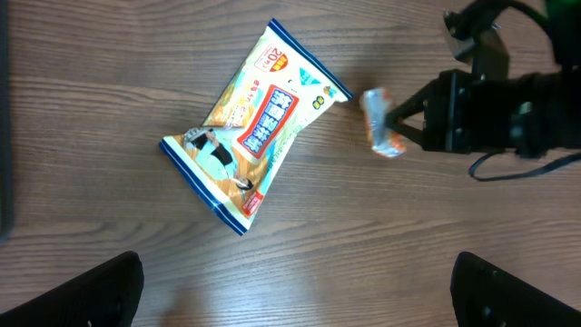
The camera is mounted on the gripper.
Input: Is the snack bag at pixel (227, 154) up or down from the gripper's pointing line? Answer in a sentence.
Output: In the end effector's frame, pointing straight at the snack bag at pixel (227, 154) requires the gripper to move down.
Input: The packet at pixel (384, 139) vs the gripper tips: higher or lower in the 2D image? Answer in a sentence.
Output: The packet at pixel (384, 139) is higher in the 2D image.
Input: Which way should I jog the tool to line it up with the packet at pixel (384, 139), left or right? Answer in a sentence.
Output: In the photo, the packet at pixel (384, 139) is found to the right of the gripper.
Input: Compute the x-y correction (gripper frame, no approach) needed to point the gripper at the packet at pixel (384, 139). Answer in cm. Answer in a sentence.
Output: Aligning the claw with the packet at pixel (384, 139) in the gripper's own frame takes 11.0 cm to the right and 5.5 cm down.
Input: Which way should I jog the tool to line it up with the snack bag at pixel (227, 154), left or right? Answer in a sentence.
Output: In the photo, the snack bag at pixel (227, 154) is found to the left of the gripper.
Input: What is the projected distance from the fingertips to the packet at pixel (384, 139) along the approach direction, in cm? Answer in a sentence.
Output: Along where the gripper points, the separation between its tips and the packet at pixel (384, 139) is 25.6 cm.
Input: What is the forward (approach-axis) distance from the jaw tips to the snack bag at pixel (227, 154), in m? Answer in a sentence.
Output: Depth-wise, along the approach, the snack bag at pixel (227, 154) lies in front of the fingers by 0.228 m.
